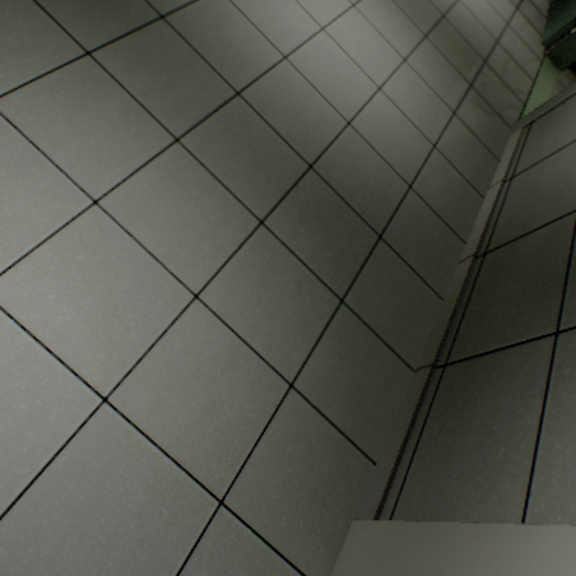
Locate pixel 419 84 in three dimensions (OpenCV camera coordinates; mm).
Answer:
(869, -1385, 3344)

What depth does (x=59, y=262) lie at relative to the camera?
1.55m

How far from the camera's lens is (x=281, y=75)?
8.41 ft

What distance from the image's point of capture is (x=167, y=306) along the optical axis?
171 centimetres

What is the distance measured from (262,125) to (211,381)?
1.30 metres

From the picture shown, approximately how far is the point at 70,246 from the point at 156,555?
3.30 feet

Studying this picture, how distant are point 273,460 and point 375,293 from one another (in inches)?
37.8

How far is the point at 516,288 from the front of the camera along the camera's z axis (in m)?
2.21

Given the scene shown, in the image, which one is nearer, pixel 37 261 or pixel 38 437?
pixel 38 437

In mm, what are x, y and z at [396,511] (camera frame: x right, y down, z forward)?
(362, 766, 1727)

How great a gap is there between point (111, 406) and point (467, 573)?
3.58 ft

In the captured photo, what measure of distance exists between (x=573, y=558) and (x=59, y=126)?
200 cm

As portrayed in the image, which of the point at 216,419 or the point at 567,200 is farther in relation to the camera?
the point at 567,200

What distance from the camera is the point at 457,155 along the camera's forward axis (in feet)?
10.7

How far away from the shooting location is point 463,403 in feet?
6.21

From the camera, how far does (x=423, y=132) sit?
313 cm

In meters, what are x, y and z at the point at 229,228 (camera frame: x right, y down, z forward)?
(-0.25, -0.25, 2.00)

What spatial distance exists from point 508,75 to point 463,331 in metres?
3.00

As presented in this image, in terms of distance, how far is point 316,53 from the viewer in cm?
282

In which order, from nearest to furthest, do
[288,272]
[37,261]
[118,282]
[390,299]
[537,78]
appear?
[37,261] < [118,282] < [288,272] < [390,299] < [537,78]

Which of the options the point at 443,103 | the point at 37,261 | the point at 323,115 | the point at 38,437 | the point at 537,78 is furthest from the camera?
the point at 537,78

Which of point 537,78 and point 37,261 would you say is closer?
point 37,261

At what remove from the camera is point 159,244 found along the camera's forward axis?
5.85 feet
